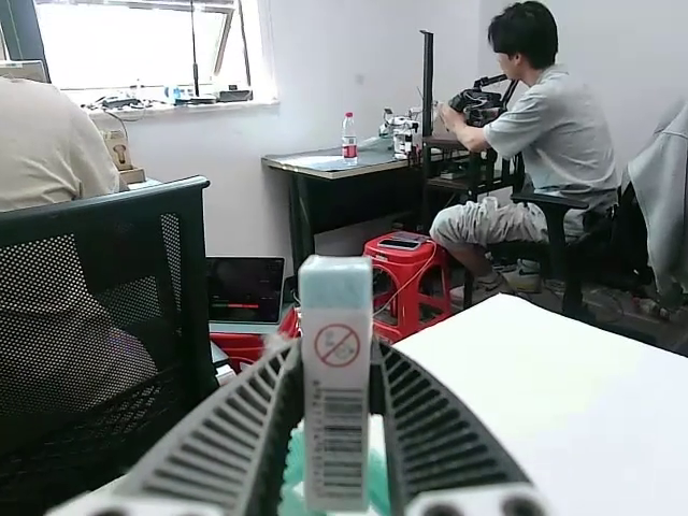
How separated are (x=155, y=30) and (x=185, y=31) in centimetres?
13.2

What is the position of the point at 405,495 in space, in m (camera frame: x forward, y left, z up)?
(0.080, -0.010, -0.039)

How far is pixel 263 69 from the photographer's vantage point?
240.1 cm

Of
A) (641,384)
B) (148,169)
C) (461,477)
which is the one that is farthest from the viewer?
(148,169)

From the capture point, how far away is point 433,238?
2063 mm

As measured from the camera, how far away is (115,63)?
2.11 metres

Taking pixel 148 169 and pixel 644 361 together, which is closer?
pixel 644 361

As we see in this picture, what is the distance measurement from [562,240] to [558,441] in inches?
59.88

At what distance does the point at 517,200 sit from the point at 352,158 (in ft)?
2.66

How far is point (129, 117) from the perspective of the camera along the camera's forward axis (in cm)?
208.6

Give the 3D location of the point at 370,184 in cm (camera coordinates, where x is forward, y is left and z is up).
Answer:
(247.7, -12.6, 37.5)

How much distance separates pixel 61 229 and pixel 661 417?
61.5 centimetres

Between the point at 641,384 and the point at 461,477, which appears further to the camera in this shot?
the point at 641,384

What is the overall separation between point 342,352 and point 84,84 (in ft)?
7.75

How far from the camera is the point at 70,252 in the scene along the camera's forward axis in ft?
1.68

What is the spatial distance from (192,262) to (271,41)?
2048mm

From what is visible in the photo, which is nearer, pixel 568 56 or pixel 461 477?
pixel 461 477

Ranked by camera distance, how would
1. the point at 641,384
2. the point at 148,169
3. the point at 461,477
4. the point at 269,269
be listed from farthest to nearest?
the point at 148,169 > the point at 269,269 > the point at 641,384 > the point at 461,477

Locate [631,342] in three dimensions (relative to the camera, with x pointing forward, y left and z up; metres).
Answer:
(0.588, -0.345, -0.102)

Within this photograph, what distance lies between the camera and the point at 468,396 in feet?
1.68

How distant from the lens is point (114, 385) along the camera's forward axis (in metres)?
0.62

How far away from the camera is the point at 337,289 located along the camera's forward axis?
111 mm

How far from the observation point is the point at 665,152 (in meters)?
1.48
